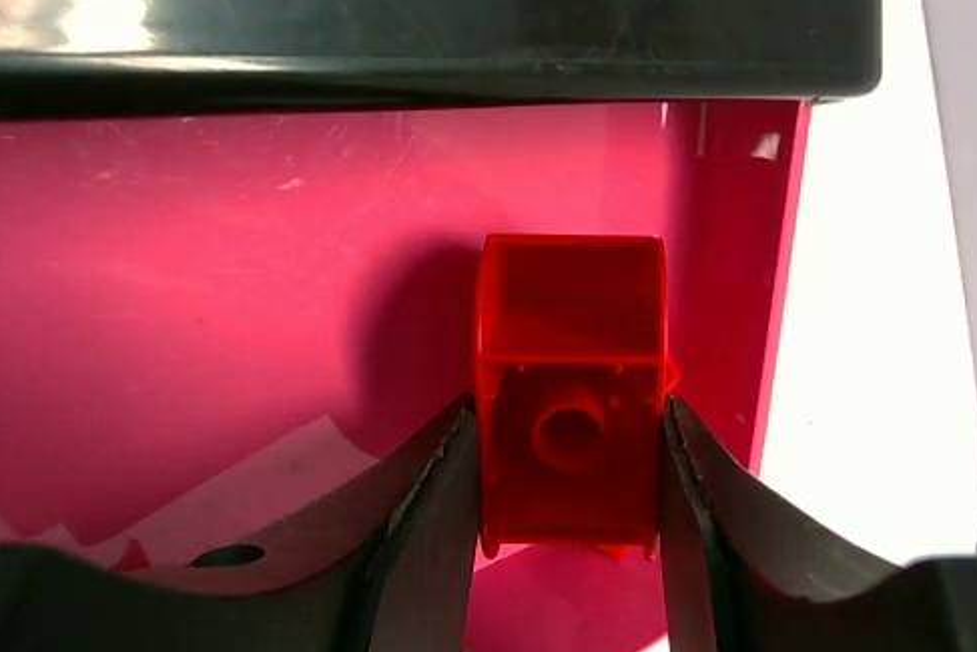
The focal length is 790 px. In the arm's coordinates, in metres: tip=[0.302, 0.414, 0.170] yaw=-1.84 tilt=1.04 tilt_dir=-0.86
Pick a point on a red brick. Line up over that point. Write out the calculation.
Red brick: pixel (568, 315)
Where the gripper would land: (571, 414)
Error right in the image: about -0.008 m
Error up in the image: about 0.020 m
Image right, in the arm's axes = (cos(yaw), sin(yaw)) = (cos(-1.84), sin(-1.84)) = (-0.266, -0.964)
Image up, in the arm's axes = (-sin(yaw), cos(yaw)) = (0.964, -0.266)
Move = error right * image right + error up * image up = -0.008 * (-0.266, -0.964) + 0.020 * (0.964, -0.266) = (0.021, 0.002) m
Goal = tip + move = (0.302, 0.414) + (0.021, 0.002) = (0.323, 0.416) m
Length of the move = sqrt(0.021^2 + 0.002^2) = 0.021 m
Lined up before the move (within 0.02 m)? 0.021 >= 0.02, so no
